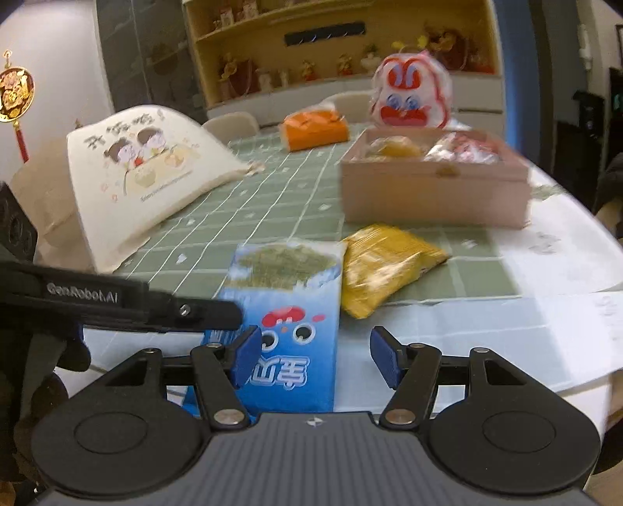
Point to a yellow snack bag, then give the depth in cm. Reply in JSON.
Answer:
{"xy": [385, 265], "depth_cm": 20.4}

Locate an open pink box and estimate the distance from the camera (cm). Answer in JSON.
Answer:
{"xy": [432, 191], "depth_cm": 26.2}

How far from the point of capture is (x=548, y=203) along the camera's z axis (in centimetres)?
27.8

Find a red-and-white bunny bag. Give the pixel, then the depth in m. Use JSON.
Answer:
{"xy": [412, 97], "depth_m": 0.565}

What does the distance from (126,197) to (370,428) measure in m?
0.454

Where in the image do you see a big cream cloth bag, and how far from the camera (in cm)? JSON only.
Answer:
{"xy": [136, 175], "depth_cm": 38.9}

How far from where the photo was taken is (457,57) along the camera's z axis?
122.0 centimetres

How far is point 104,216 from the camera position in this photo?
0.335 m

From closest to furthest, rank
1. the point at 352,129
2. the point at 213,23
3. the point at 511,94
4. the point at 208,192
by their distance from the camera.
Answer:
1. the point at 208,192
2. the point at 352,129
3. the point at 213,23
4. the point at 511,94

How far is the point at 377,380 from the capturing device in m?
0.153

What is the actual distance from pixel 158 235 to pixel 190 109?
1.674m

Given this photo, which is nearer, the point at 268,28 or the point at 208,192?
the point at 208,192

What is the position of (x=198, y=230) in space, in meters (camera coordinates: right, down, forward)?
(-0.155, -0.042, 0.369)

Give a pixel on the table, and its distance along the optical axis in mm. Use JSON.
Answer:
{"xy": [506, 334], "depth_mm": 156}

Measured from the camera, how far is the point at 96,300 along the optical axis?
0.334ft

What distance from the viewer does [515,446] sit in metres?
0.039

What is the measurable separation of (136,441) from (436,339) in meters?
0.170

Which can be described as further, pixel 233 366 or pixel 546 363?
pixel 546 363

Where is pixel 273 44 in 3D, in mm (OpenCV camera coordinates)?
(-255, -1365, 1435)

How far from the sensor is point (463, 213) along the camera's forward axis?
0.263 m

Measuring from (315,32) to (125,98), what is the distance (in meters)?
1.434

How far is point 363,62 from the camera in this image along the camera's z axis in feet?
4.541

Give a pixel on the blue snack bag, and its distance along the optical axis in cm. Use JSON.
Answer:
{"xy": [284, 311], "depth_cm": 16.8}
